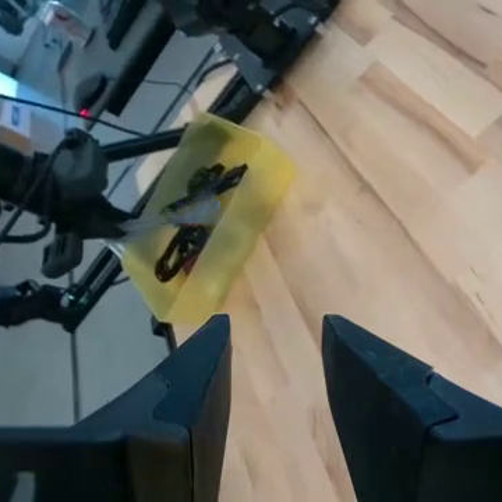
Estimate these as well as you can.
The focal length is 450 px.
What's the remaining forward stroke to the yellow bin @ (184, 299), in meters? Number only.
0.401
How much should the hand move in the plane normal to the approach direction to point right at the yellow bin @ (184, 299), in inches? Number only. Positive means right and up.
(-3.0, -7.4)
